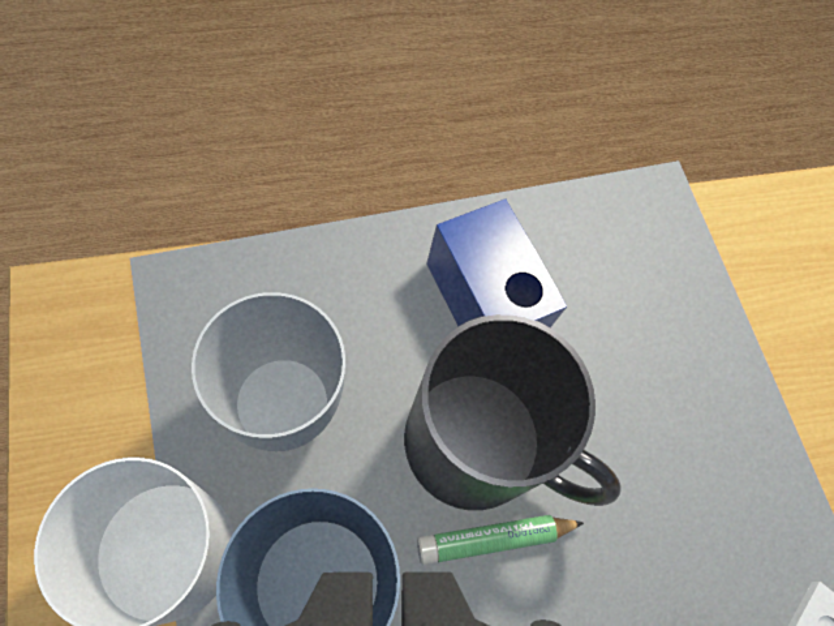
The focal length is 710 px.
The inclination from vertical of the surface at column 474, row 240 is 90 deg.
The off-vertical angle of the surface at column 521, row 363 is 0 deg.
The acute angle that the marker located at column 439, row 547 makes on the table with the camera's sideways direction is 9 deg.
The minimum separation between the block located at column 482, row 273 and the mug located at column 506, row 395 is 0.2 inches.
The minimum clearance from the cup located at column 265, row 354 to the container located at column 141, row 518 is 1.2 inches.
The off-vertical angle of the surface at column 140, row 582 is 90 deg.
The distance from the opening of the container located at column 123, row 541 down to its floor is 3.4 inches.
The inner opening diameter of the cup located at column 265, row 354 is 3.0 inches.
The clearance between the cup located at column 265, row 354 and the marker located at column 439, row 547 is 3.4 inches.
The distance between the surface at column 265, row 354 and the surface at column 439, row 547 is 6.3 inches.
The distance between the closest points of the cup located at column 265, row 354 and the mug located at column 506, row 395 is 1.6 inches.
